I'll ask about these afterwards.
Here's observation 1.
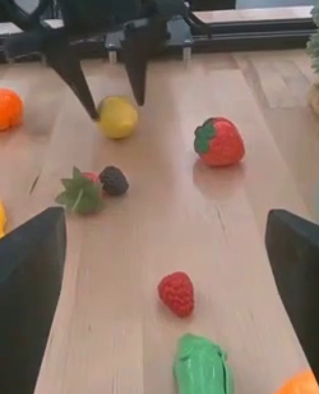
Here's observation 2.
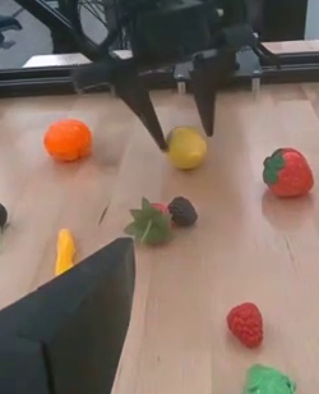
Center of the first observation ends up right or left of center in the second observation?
right
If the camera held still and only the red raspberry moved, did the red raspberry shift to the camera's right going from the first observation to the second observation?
yes
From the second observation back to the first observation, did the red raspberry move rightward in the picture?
no
